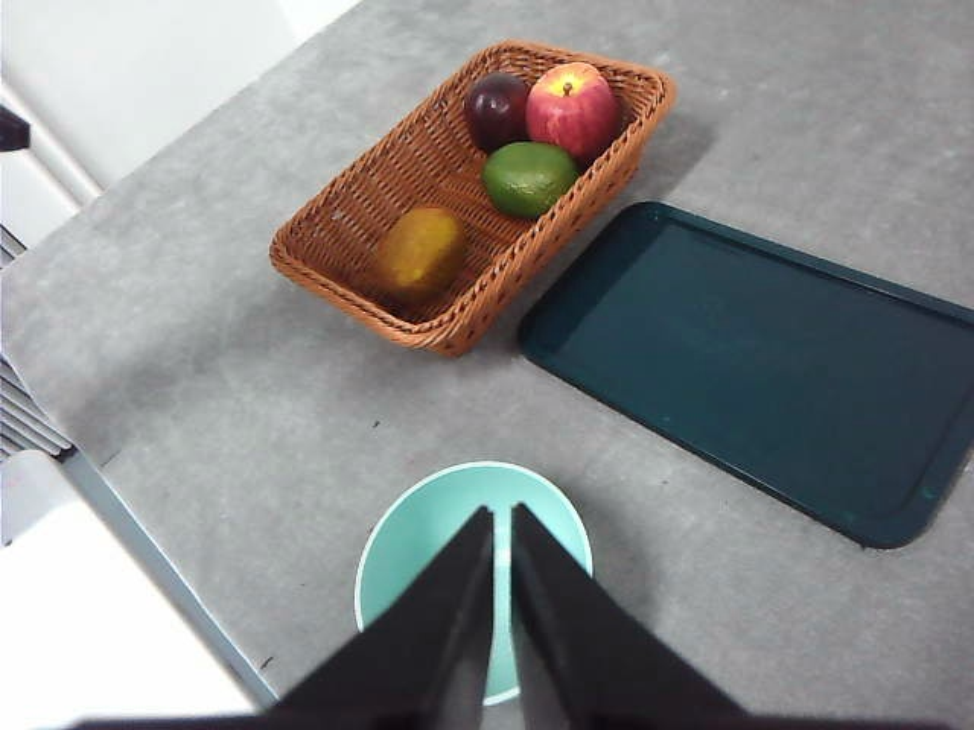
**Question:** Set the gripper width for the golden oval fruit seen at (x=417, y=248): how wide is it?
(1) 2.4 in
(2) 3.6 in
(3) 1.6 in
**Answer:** 1

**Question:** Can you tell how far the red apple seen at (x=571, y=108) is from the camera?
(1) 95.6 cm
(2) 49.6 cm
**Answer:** 2

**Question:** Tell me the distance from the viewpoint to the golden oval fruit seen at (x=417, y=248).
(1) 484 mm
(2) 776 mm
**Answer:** 1

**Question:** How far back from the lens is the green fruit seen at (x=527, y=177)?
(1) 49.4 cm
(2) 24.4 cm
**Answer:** 1

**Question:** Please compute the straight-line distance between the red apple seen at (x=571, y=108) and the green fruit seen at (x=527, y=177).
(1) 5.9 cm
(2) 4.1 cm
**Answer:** 1

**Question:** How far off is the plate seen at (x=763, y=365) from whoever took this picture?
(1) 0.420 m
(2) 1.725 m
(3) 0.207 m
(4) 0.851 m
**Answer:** 1

